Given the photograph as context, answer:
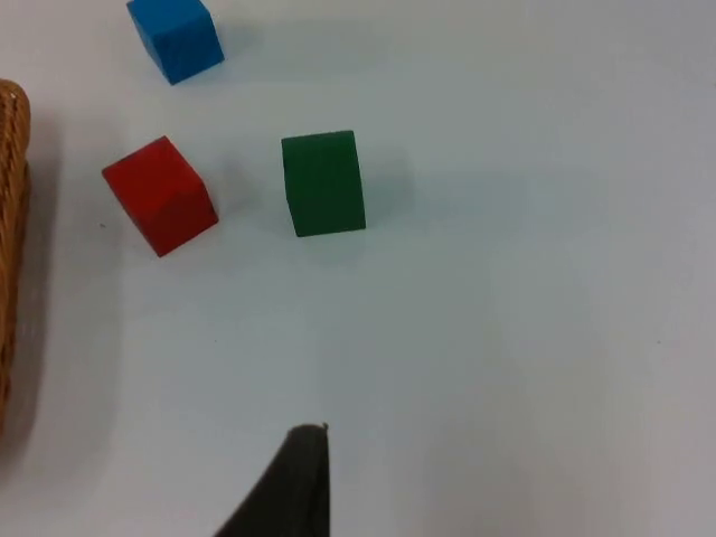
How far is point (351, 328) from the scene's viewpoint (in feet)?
1.448

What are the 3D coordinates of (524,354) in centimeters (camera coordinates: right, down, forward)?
(10.4, 4.1, 42.6)

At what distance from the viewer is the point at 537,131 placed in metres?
0.511

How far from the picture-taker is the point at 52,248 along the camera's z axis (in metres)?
0.483

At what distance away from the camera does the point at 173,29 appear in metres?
0.514

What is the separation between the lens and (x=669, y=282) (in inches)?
17.51

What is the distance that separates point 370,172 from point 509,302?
0.142 metres

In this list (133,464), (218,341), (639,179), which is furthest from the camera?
(639,179)

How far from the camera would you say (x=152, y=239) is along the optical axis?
455 millimetres

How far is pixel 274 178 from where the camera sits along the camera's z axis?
0.503 meters

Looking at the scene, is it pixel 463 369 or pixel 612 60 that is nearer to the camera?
pixel 463 369

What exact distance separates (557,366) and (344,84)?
278 mm

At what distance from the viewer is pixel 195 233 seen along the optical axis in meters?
0.478

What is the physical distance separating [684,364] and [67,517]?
14.75 inches

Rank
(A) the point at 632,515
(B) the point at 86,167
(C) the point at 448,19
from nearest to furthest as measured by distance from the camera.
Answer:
(A) the point at 632,515
(B) the point at 86,167
(C) the point at 448,19

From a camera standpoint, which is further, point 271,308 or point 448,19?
point 448,19

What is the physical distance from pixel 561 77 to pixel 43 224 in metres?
0.404

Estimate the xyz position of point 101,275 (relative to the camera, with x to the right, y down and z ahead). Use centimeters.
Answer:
(-17.5, -0.8, 47.1)

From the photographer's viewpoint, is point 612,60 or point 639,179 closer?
point 639,179

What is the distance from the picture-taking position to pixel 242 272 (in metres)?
0.466

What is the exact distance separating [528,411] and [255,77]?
1.108 ft

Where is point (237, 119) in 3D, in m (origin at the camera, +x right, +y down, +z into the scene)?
(-0.092, -0.132, 0.532)
